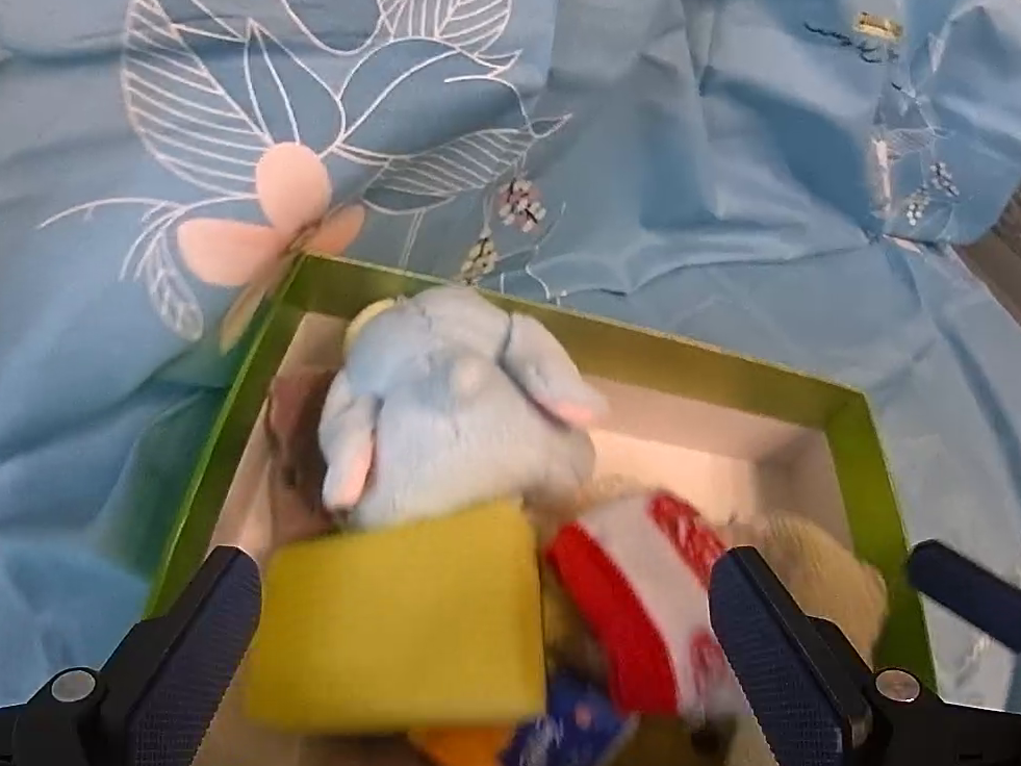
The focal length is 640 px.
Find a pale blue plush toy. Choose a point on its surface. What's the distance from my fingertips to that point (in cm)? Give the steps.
Where the fingertips would meet: pixel (485, 543), depth ≈ 13.1 cm
Pale blue plush toy: pixel (455, 405), depth ≈ 19.2 cm
Ahead = object depth - fingertip depth = 19.2 - 13.1 = 6.1 cm
Right of the fingertips ≈ -0.9 cm
Down from the fingertips ≈ -2.6 cm
Straight-line distance = √(ahead² + right² + down²) = √(6.1² + (-0.9)² + (-2.6)²) = 6.7 cm
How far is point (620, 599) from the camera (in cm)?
17.4
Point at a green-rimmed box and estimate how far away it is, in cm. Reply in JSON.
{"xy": [739, 434], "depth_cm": 30.6}
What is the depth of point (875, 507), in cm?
24.5
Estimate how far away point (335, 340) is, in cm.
27.6
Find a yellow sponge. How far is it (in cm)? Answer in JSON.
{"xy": [403, 627], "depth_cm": 17.3}
